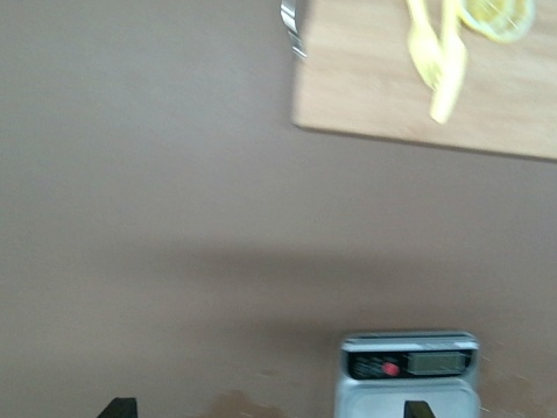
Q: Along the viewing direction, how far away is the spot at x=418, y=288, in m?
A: Approximately 0.464 m.
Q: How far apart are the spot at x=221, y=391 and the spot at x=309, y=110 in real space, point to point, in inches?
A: About 11.7 in apart.
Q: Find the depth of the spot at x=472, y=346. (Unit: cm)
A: About 45.1 cm.
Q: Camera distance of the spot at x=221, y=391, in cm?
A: Depth: 46.0 cm.
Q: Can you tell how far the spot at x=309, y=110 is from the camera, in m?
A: Looks like 0.430 m.
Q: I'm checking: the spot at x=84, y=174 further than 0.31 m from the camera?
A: yes
